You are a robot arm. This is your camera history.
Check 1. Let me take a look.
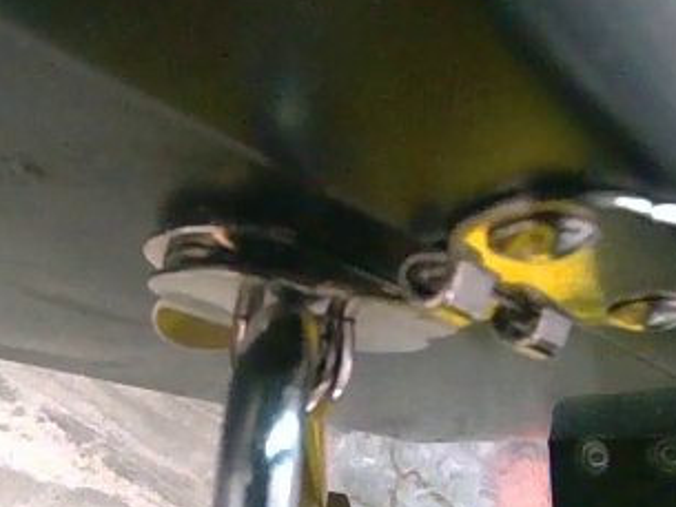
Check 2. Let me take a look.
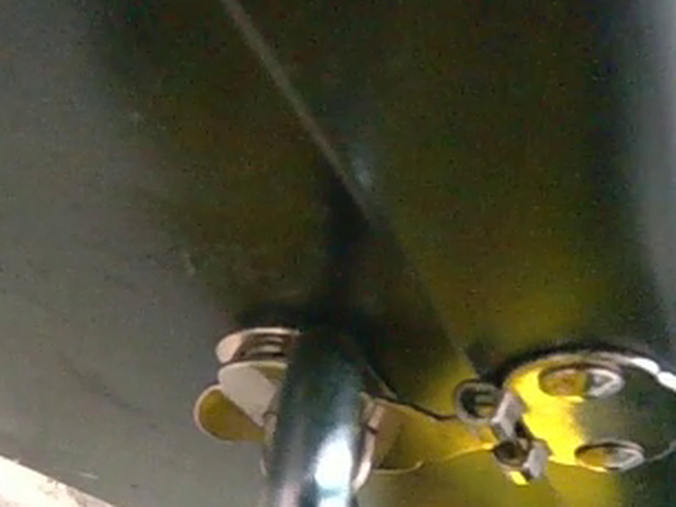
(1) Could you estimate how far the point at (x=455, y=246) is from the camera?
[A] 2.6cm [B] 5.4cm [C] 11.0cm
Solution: [B]
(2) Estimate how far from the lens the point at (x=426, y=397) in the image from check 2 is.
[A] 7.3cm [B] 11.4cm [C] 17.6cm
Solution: [A]
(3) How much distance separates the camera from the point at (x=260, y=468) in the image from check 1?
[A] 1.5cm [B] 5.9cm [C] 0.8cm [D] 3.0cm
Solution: [B]
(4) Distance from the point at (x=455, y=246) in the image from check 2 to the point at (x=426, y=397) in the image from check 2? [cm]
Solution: 2.3cm
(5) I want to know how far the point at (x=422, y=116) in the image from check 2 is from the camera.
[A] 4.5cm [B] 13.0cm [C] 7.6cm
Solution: [A]
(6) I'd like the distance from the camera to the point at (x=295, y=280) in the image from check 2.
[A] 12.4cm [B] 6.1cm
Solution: [B]
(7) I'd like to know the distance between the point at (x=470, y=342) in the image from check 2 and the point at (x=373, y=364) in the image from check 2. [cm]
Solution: 0.9cm
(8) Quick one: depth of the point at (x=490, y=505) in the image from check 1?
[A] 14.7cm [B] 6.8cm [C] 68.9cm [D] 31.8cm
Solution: [D]
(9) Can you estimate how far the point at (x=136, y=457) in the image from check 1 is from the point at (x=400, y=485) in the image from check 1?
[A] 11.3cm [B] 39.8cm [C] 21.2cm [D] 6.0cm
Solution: [A]
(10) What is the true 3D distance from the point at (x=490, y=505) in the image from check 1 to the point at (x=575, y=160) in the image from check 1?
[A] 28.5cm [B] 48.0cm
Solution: [A]
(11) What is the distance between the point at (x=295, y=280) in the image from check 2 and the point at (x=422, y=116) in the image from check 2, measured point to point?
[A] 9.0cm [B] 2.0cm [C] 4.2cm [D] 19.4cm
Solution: [B]
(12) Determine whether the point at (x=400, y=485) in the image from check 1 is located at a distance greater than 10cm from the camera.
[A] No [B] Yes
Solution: [B]
